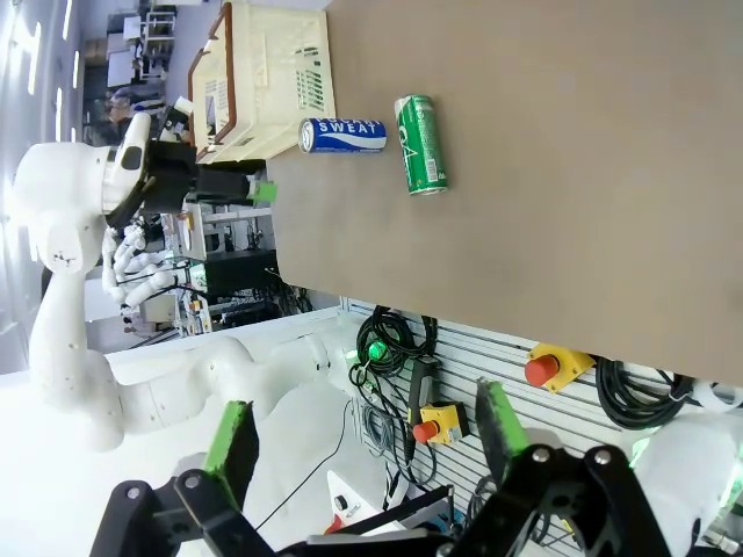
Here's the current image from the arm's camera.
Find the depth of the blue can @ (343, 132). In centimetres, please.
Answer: 59.2 cm.
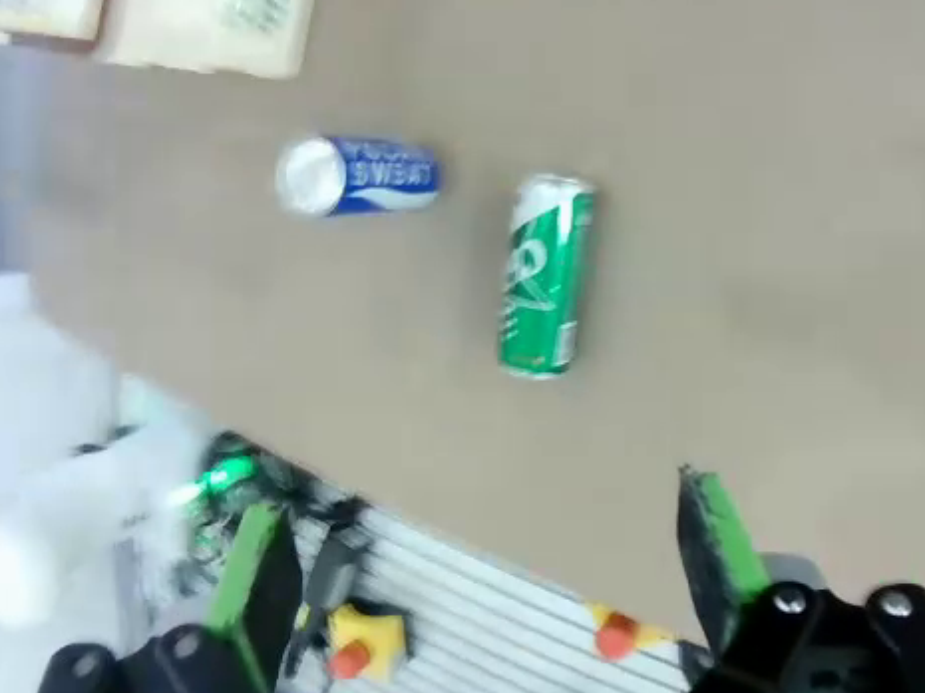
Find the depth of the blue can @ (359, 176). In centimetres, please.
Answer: 42.9 cm.
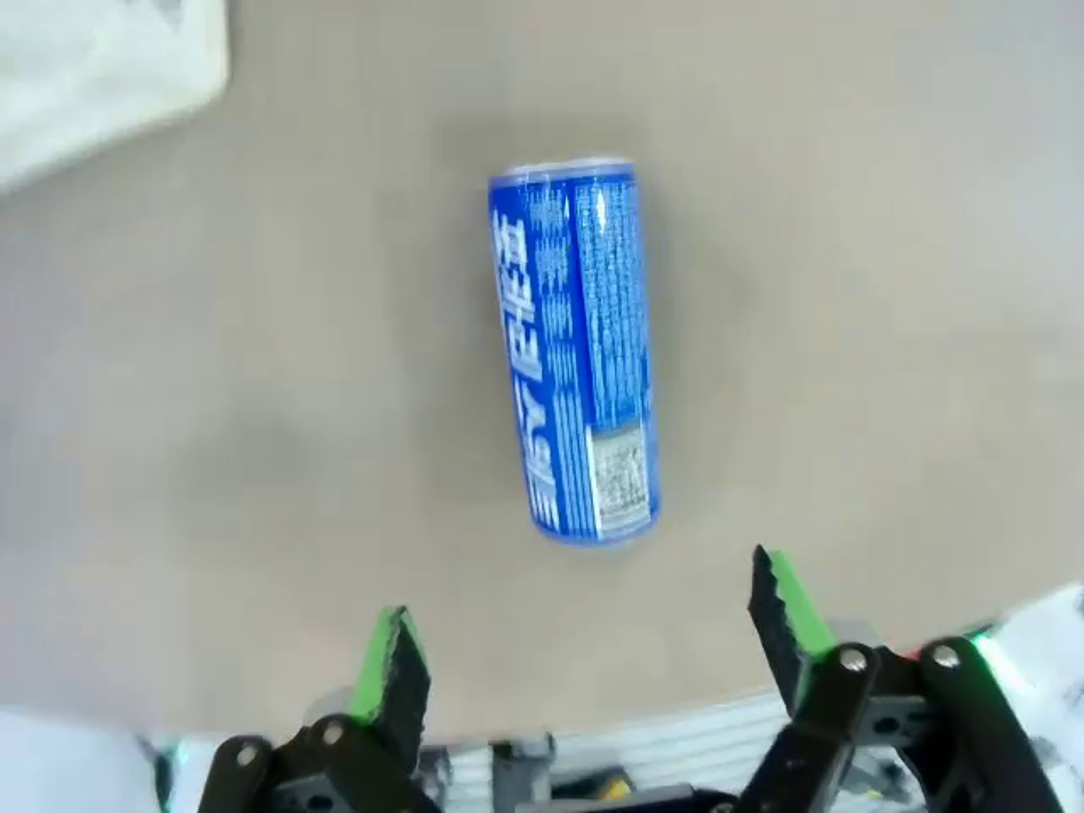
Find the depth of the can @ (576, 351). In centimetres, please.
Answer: 19.8 cm.
